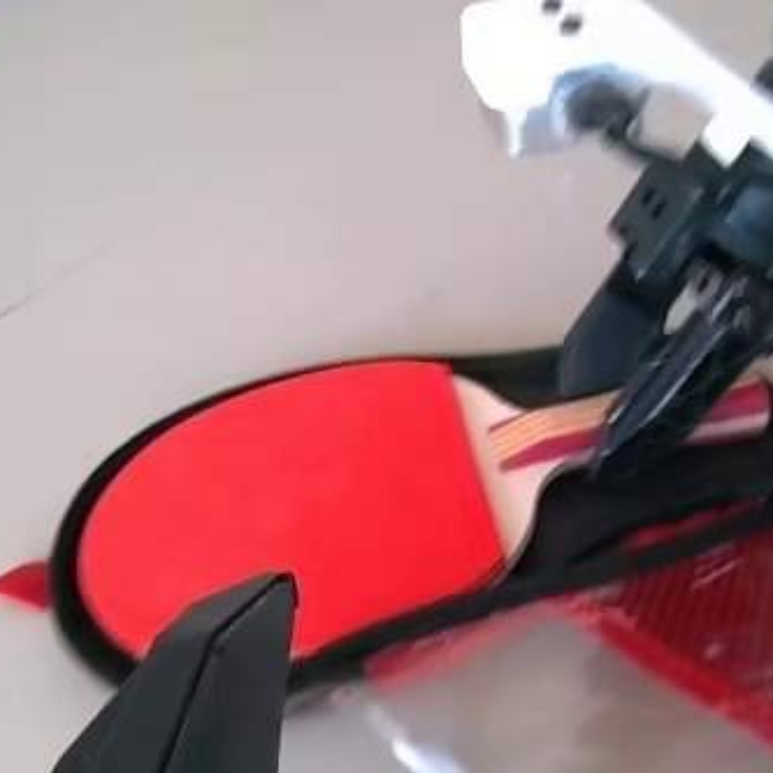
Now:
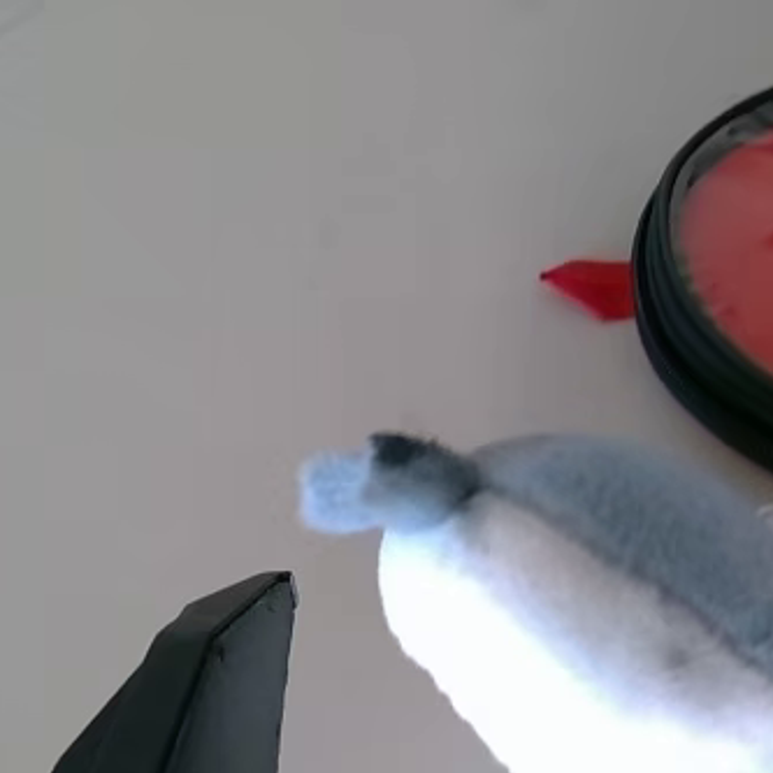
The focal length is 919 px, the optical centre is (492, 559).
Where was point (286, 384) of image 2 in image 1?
hidden
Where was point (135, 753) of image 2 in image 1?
on the gripper
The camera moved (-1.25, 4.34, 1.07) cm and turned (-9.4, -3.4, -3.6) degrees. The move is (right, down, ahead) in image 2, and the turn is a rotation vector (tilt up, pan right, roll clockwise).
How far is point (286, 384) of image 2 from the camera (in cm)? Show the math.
In image 1: hidden, so can't triangulate
Depth ≈ 27.6 cm
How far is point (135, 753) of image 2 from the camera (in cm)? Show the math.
In image 1: it moves with the camera, so can't triangulate
Depth ≈ 8.3 cm
